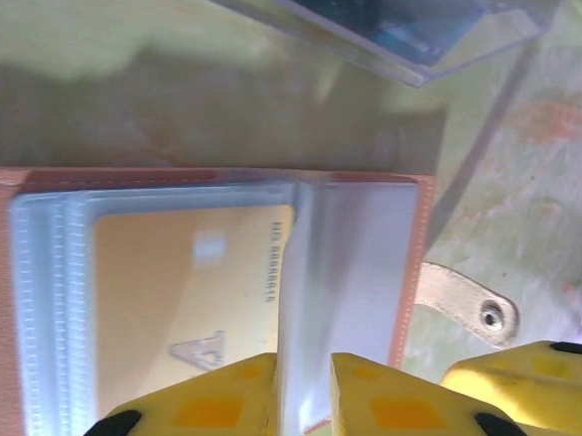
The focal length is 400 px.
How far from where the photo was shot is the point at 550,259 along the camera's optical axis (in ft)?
1.165

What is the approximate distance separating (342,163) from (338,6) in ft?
0.170

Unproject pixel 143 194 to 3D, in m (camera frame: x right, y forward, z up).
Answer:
(-0.032, 0.088, 0.005)

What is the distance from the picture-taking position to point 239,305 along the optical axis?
0.111 m

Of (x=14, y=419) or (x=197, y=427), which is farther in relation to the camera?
(x=14, y=419)

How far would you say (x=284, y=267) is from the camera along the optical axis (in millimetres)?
120

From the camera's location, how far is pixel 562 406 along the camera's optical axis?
9.8cm

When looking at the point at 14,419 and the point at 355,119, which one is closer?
the point at 14,419

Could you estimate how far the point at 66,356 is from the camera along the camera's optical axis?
0.280ft

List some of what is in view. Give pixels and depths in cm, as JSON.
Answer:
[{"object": "yellow card", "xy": [181, 286], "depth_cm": 9.8}]

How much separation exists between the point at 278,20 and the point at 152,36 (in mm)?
38

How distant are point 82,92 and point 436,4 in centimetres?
10.3

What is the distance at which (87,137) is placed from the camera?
3.49 inches

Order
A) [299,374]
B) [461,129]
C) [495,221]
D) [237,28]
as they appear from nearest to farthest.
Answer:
[237,28]
[299,374]
[461,129]
[495,221]

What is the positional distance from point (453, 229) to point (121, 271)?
17.9 centimetres

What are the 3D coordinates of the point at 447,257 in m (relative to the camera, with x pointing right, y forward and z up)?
(0.087, 0.217, -0.022)

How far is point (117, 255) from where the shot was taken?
0.086 m

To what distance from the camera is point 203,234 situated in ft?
0.323
